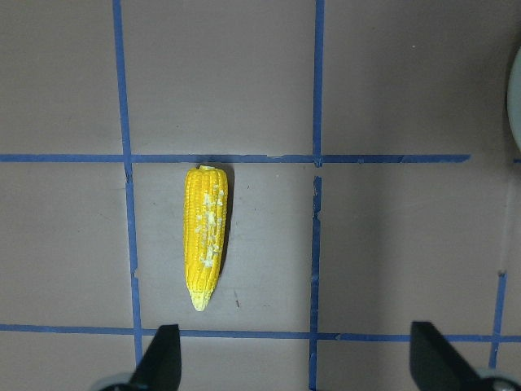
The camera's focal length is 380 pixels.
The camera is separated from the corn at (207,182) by 17.2 inches.
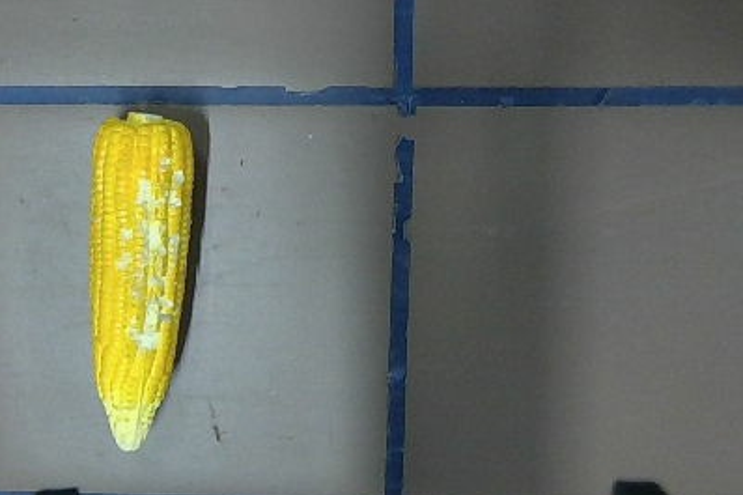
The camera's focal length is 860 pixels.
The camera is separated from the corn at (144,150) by 16.8 inches.
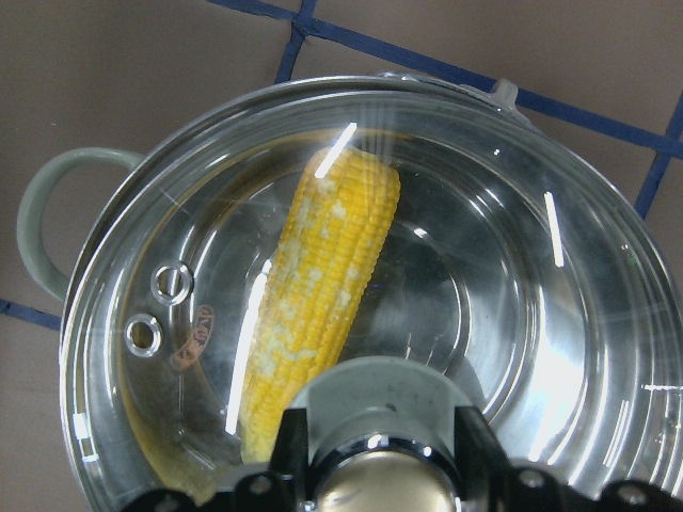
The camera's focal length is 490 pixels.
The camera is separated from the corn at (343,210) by 8.8 inches.
